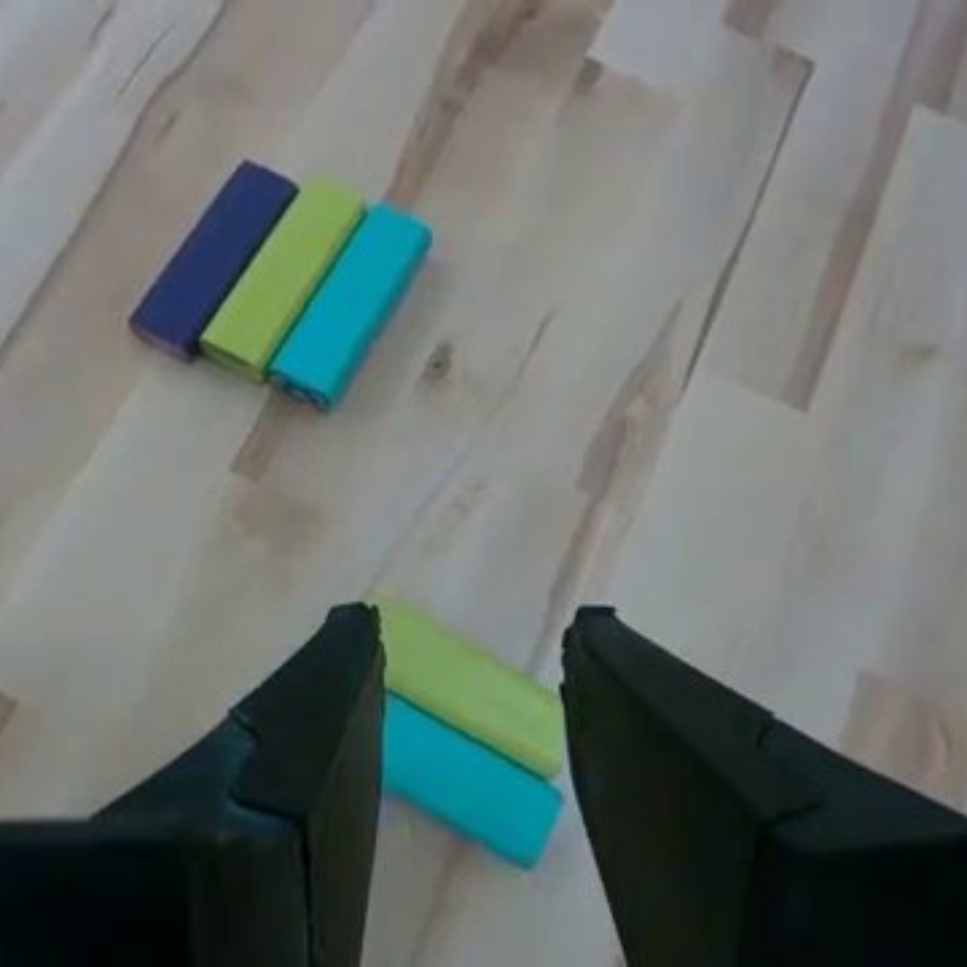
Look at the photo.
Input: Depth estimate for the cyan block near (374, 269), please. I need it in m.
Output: 0.305
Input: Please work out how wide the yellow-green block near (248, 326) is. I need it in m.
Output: 0.024
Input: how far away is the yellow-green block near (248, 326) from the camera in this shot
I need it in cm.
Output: 29.7
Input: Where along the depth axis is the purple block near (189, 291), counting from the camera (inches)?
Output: 11.8
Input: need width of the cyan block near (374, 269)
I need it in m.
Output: 0.027
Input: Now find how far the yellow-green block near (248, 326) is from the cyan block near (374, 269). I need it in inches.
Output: 1.9
